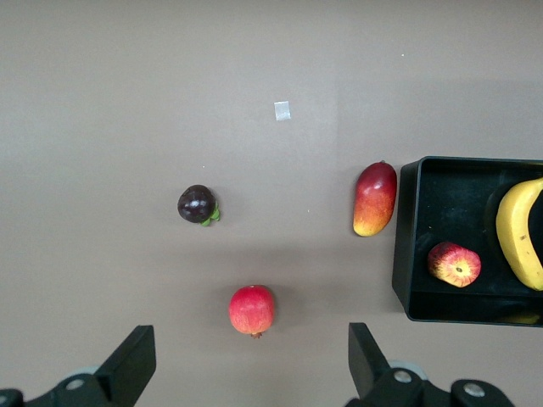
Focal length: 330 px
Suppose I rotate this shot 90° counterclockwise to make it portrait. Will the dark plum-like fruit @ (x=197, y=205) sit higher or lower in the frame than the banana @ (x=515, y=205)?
Lower.
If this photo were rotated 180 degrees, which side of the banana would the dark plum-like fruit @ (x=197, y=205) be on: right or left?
Right.
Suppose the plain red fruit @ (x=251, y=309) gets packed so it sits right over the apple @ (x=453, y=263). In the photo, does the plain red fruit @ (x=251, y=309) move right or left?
Right.
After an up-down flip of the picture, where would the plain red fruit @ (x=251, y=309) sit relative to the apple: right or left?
Left.
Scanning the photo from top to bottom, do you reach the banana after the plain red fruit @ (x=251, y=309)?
No.
